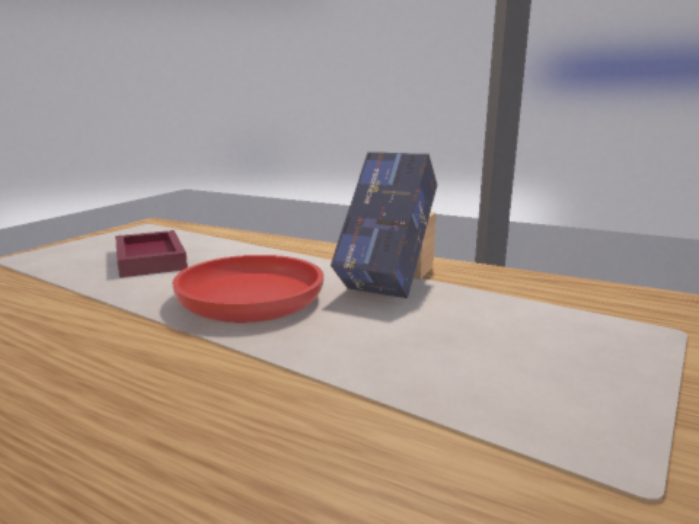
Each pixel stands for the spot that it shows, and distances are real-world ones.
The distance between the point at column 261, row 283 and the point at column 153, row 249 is 16.5 centimeters.
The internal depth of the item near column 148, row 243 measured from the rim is 1.0 centimeters.
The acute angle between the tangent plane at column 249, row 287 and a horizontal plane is 0°.
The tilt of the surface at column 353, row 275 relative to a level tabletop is 44°.
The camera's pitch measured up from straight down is 72°.
